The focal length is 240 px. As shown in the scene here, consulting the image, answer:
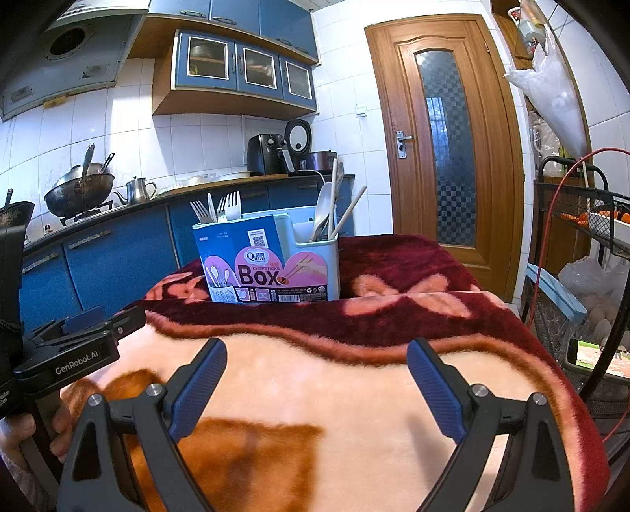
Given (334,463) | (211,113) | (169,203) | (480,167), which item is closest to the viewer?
(334,463)

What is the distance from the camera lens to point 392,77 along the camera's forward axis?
109.1 centimetres

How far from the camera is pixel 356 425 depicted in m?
0.126

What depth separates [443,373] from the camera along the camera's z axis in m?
0.078

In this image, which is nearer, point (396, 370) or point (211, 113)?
point (396, 370)

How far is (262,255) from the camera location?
0.274 metres

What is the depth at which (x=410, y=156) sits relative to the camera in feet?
4.140

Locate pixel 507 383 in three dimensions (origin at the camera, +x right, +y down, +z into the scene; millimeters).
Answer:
(141, 80, 121)

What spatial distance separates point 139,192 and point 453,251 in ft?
5.748

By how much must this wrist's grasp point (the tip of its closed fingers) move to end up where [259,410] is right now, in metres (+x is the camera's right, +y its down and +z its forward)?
(-0.040, 0.058, 0.015)

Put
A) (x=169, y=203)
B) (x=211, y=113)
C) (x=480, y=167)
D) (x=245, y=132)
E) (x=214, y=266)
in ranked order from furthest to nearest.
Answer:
(x=245, y=132) → (x=211, y=113) → (x=480, y=167) → (x=169, y=203) → (x=214, y=266)

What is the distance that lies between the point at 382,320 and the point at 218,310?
0.205m

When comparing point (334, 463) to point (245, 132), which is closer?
point (334, 463)

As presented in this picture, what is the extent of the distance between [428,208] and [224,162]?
4.234ft

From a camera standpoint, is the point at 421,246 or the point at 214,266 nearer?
the point at 214,266

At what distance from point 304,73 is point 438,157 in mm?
1116

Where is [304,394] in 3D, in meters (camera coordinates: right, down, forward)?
(-0.008, 0.086, 0.157)

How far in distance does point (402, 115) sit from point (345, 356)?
1517mm

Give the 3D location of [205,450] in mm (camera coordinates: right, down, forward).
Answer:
(-69, 111, 109)

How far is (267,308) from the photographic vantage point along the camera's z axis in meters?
0.287

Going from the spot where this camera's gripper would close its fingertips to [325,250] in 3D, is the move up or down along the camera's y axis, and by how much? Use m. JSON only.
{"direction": "up", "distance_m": 0.063}

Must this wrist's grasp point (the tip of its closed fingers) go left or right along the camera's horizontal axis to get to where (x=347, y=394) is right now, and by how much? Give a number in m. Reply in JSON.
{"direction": "right", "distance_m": 0.021}

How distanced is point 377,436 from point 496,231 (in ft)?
4.851

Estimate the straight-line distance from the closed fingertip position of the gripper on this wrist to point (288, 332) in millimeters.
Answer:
112

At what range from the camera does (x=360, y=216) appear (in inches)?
64.72

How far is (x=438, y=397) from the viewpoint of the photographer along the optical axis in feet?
0.243

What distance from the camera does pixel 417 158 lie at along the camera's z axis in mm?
1245
